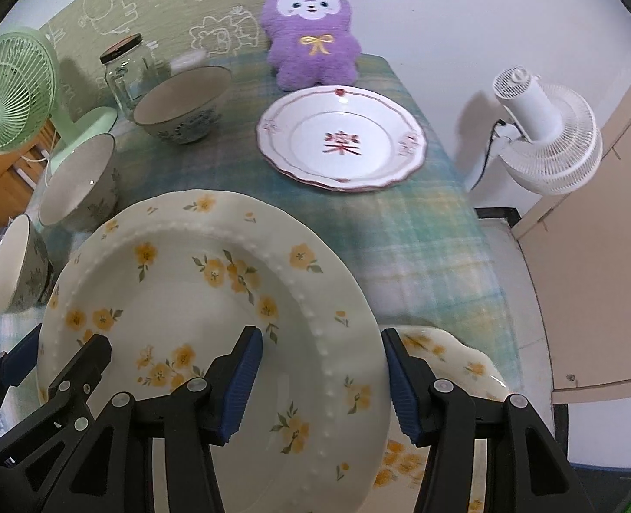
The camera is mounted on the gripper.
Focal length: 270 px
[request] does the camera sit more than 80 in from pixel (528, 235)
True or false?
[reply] false
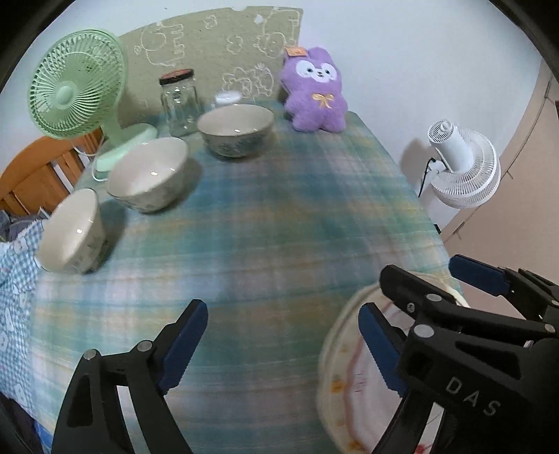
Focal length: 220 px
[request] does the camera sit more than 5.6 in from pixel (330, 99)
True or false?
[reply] true
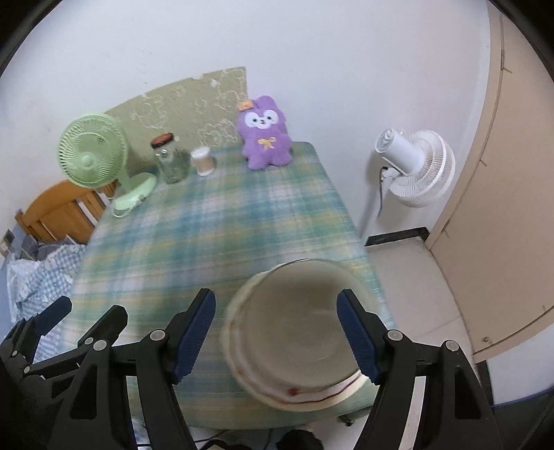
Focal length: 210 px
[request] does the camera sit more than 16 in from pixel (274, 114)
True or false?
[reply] true
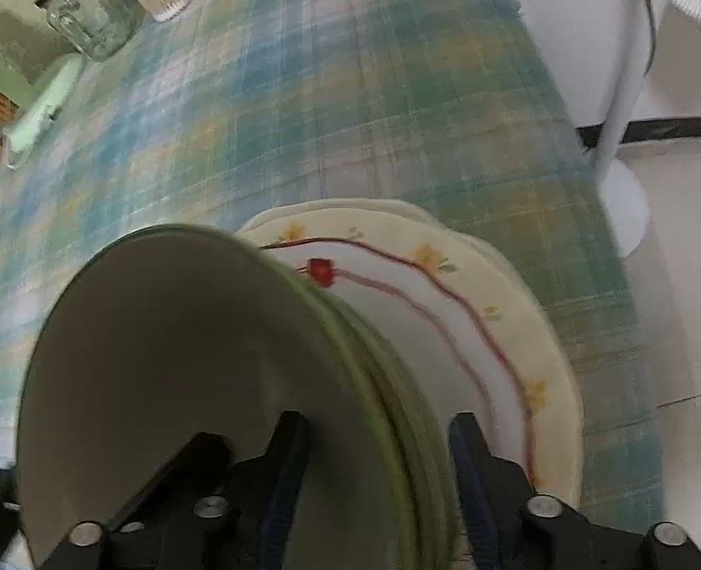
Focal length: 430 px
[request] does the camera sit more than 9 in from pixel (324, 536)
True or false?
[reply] false
